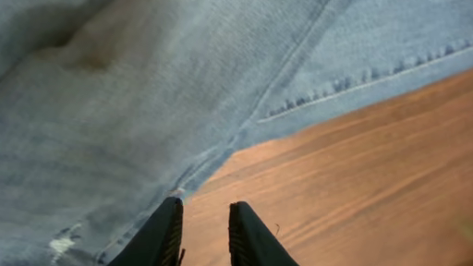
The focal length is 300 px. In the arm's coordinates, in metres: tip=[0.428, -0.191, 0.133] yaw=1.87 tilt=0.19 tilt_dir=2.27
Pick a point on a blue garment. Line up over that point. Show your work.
Blue garment: pixel (253, 36)
Where the gripper would land: (175, 83)
Error right in the image: about 0.055 m
Error up in the image: about 0.033 m
Image right, in the arm's axes = (cos(yaw), sin(yaw)) = (cos(1.87), sin(1.87)) = (-0.295, 0.956)
Image up, in the arm's axes = (-sin(yaw), cos(yaw)) = (-0.956, -0.295)
Move = error right * image right + error up * image up = 0.055 * (-0.295, 0.956) + 0.033 * (-0.956, -0.295) = (-0.048, 0.043) m
Goal = tip + move = (0.428, -0.191) + (-0.048, 0.043) = (0.380, -0.148) m
Length of the move = sqrt((-0.048)^2 + 0.043^2) = 0.064 m
Lined up to begin with (within 0.02 m)? 0.064 >= 0.02, so no
